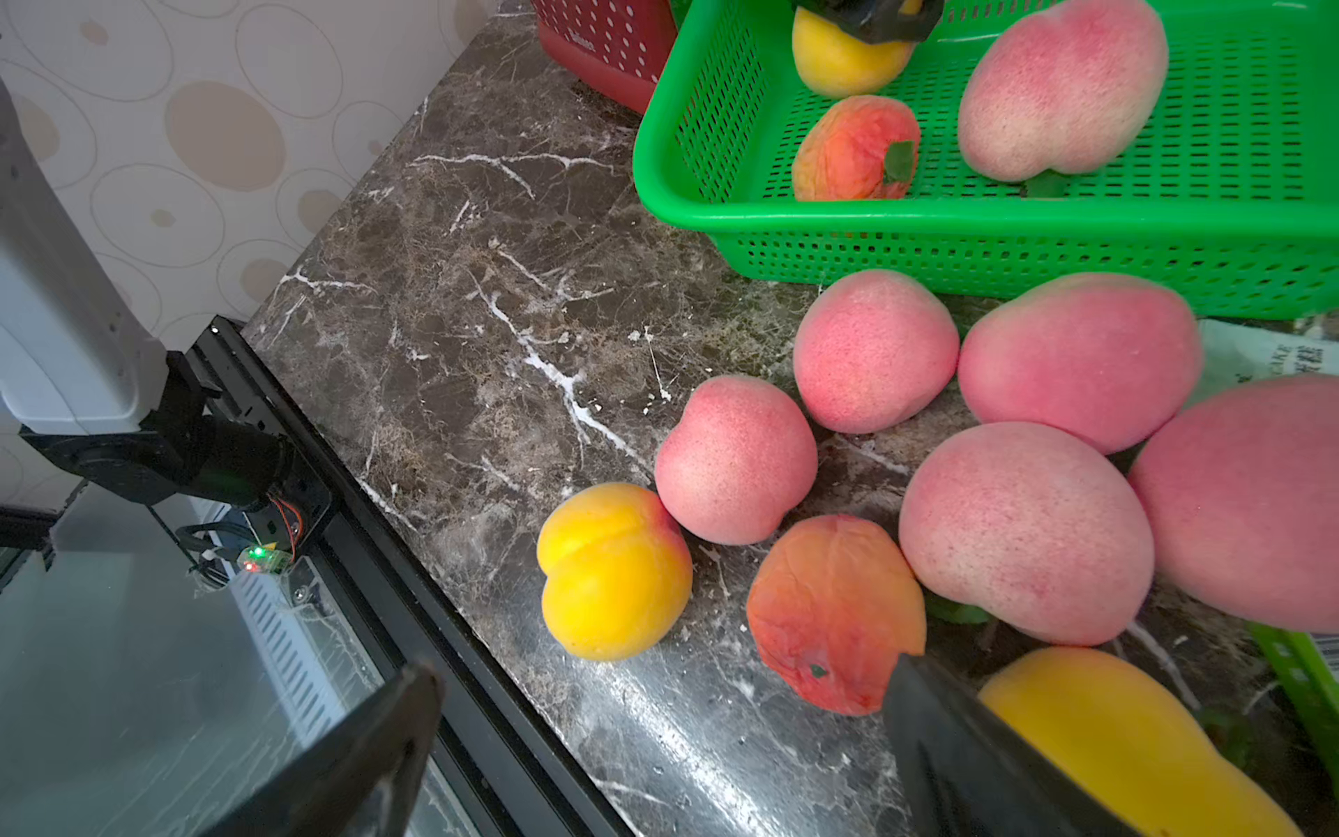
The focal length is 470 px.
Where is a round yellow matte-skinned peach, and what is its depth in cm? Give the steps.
Pixel: (616, 562)
Endpoints: (548, 578), (691, 563)
Span in the image = sqrt((691 - 548)^2 + (578 - 563)^2) = 144 px
Actual span: about 7.0 cm
Distance from the camera = focal length * actual span / span in the image = 470 * 7.0 / 144 = 22.8 cm
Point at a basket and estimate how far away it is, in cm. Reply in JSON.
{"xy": [1211, 210], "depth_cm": 15.7}
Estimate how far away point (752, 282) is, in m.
0.333
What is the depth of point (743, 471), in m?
0.213
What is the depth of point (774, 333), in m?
0.313
